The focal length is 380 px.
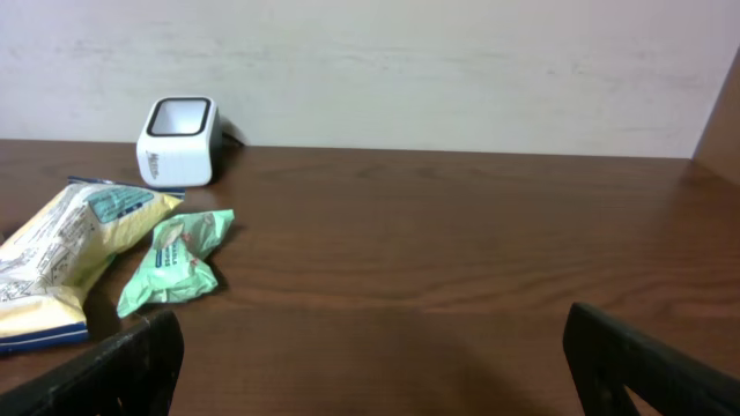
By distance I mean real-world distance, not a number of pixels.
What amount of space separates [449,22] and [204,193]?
0.401 metres

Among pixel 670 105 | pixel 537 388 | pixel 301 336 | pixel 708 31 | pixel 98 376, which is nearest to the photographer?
pixel 98 376

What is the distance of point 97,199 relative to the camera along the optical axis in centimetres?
33.2

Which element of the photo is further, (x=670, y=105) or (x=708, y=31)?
(x=670, y=105)

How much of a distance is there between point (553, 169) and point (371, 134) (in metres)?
0.282

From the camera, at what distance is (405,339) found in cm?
29.1

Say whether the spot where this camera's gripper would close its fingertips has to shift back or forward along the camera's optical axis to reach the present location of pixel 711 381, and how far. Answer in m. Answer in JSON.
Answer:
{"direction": "back", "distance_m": 0.036}

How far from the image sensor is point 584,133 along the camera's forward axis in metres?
0.600

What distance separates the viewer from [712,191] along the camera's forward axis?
522 mm

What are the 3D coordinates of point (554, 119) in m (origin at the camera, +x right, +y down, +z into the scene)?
(0.295, -0.137, 0.587)

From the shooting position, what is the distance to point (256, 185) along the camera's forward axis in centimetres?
49.8

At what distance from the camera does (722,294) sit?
0.344m

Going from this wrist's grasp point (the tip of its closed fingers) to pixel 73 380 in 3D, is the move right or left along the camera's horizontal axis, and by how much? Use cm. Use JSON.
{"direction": "left", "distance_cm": 4.9}

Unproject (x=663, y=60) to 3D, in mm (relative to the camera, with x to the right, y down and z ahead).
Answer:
(433, -213, 543)

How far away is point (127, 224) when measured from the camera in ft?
1.146

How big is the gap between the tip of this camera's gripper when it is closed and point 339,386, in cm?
18.5

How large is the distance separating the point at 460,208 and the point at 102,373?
16.83 inches

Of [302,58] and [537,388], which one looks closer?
[537,388]

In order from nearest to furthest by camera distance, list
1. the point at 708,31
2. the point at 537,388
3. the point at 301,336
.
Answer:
the point at 537,388 < the point at 301,336 < the point at 708,31

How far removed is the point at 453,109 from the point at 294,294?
0.391 meters

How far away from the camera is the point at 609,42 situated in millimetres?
529

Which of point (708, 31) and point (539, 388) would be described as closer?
point (539, 388)

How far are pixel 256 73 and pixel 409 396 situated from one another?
1.582 feet

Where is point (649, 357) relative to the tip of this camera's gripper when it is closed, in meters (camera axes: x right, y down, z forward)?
(0.051, -0.007, -0.027)

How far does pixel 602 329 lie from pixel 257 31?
55.8cm

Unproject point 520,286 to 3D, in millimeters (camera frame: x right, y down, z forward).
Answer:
(142, 73, 345)

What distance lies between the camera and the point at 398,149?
614 mm
